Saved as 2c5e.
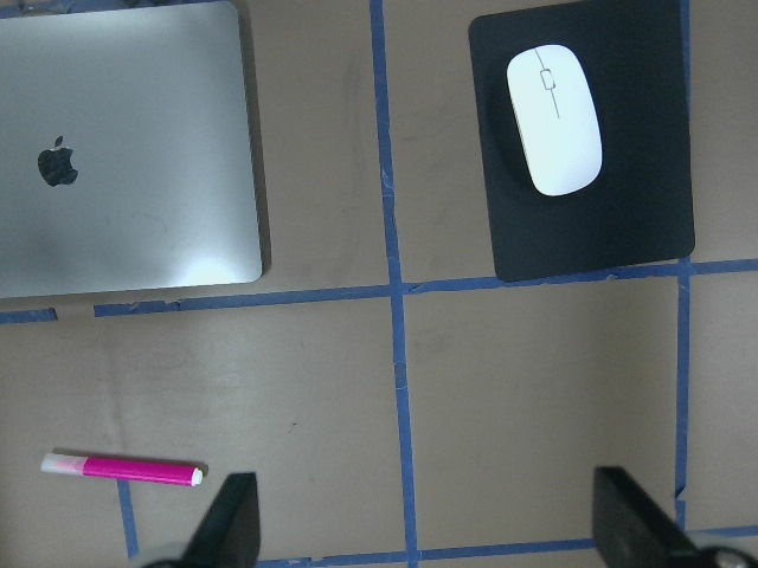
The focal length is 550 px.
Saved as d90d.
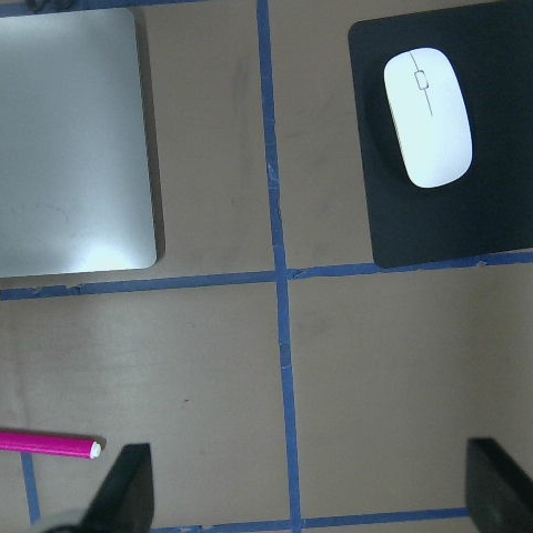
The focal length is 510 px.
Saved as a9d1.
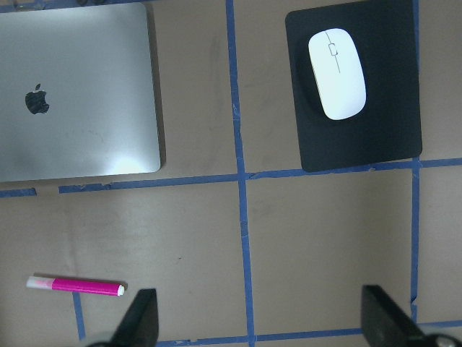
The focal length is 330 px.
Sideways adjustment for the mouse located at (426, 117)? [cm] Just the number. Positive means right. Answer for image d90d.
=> +11.5
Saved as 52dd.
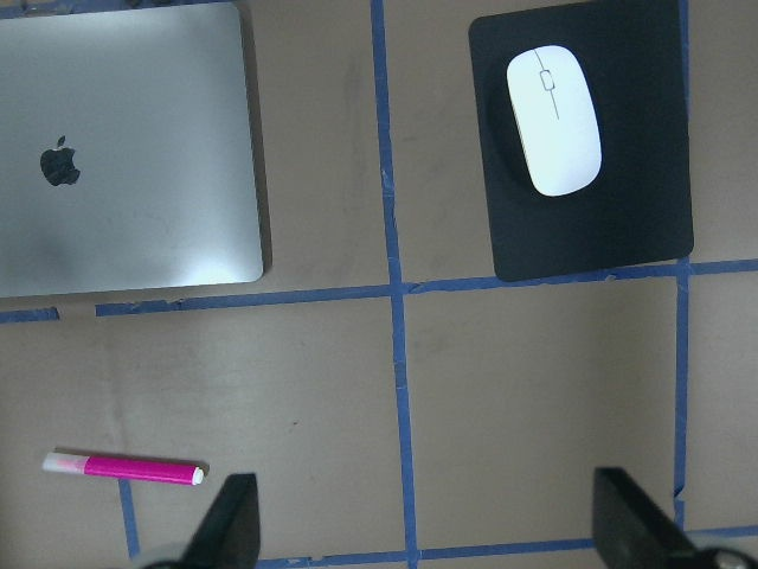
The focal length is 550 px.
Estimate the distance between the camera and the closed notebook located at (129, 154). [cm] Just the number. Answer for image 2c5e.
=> 42.9
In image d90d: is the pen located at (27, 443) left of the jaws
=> yes
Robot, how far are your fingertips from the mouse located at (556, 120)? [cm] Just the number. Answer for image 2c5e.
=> 32.8
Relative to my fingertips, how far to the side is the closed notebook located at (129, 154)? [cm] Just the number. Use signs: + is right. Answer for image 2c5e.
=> -21.1
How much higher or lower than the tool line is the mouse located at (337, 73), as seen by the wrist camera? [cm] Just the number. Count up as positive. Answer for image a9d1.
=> +15.8
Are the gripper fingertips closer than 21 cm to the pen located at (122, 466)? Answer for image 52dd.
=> no
